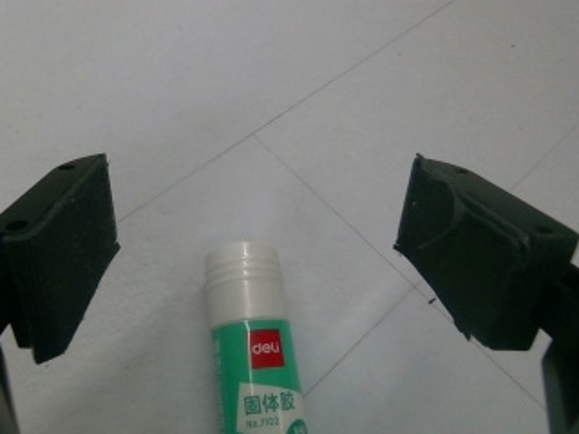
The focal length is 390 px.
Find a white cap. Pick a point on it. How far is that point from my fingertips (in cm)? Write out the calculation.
Where the fingertips would meet: at (249, 200), depth ≈ 10.8 cm
White cap: at (243, 275), depth ≈ 11.9 cm
Forward = object depth - fingertip depth = 11.9 - 10.8 = 1.1 cm
Right of the fingertips ≈ -0.1 cm
Down from the fingertips ≈ 2.2 cm
Straight-line distance = √(forward² + right² + down²) = √(1.1² + (-0.1)² + 2.2²) = 2.5 cm
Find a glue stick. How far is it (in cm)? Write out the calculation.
Pixel: (261, 400)
Opposite edges: (215, 344), (290, 335)
Size in pixels = √((290 - 215)² + (344 - 335)²) = 76 px
True size ≈ 2.2 cm
Depth = focal length × true size / size in pixels = 390 × 2.2 / 76 = 11.3 cm
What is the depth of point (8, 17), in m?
0.21
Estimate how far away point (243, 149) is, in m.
0.17
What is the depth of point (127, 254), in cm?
14.8
